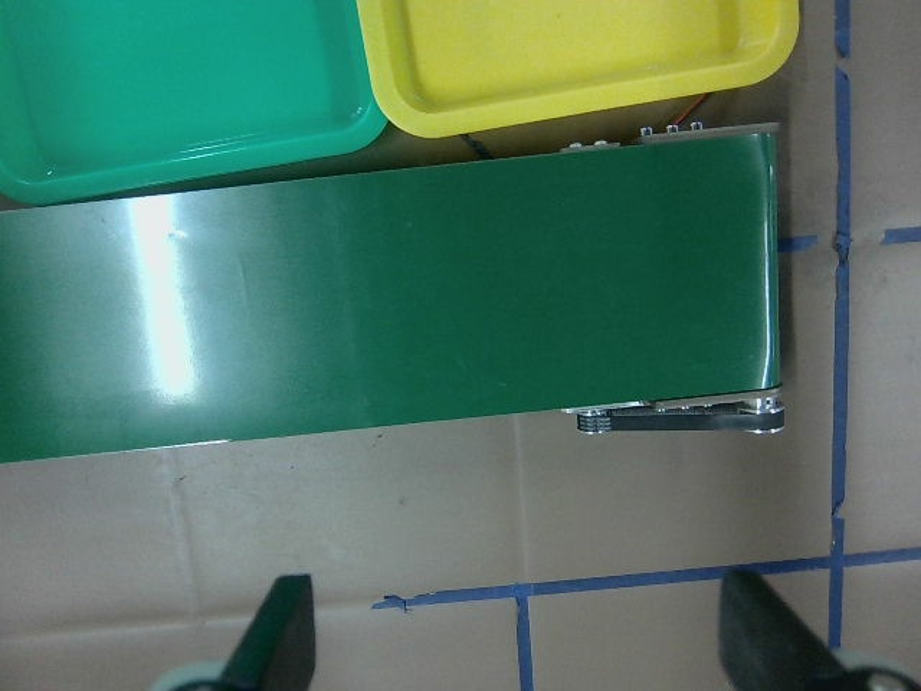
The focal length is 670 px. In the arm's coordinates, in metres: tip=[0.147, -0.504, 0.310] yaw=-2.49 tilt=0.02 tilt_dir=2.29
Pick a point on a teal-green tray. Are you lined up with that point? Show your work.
Teal-green tray: at (133, 94)
Going straight down, the gripper lands at: (484, 397)
Gap right in the picture ≈ -0.222 m
Gap up in the picture ≈ 0.192 m
Picture right, in the arm's axes = (cos(yaw), sin(yaw)) = (cos(-2.49), sin(-2.49)) = (-0.795, -0.606)
Picture up, in the arm's axes = (-sin(yaw), cos(yaw)) = (0.606, -0.795)
Move = gap right × picture right + gap up × picture up = -0.222 × (-0.795, -0.606) + 0.192 × (0.606, -0.795) = (0.293, -0.018) m
Target = tip + move = (0.147, -0.504) + (0.293, -0.018) = (0.440, -0.522) m
Distance to move = √(0.293² + (-0.018)²) = 0.294 m
Lined up (within 0.02 m)? 0.294 ≥ 0.02, so no
